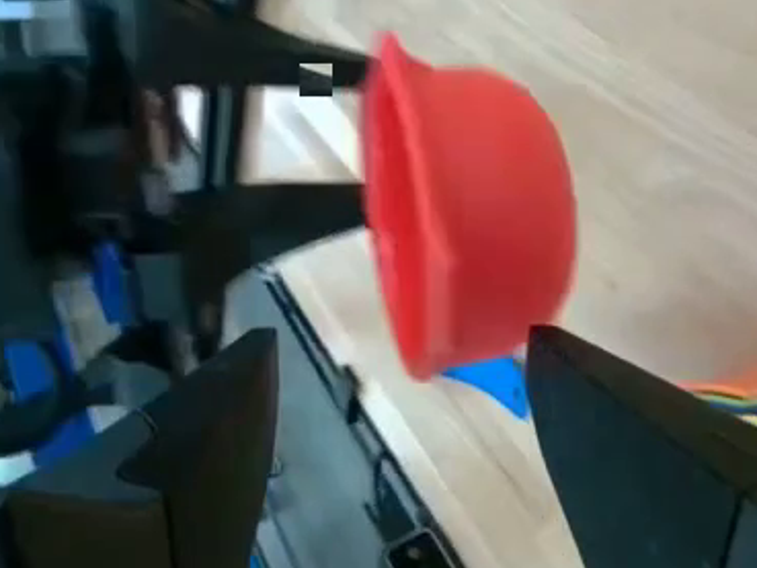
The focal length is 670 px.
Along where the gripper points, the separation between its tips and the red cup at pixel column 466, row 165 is 0.007m.
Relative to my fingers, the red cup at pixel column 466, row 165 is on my right.
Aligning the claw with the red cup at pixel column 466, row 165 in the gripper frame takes 0.010m right and 0.030m up.
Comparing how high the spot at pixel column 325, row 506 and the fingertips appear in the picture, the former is lower.
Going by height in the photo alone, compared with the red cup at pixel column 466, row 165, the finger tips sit lower.
